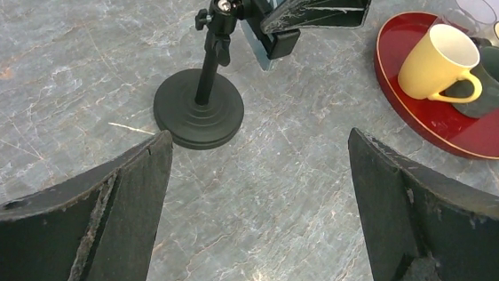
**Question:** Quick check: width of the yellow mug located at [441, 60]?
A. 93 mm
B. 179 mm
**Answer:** A.

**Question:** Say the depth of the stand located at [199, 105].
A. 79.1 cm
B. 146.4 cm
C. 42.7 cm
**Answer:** C.

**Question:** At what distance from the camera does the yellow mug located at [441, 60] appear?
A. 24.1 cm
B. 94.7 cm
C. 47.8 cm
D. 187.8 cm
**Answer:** C.

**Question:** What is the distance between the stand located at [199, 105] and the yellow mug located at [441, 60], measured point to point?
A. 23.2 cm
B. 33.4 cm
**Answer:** B.

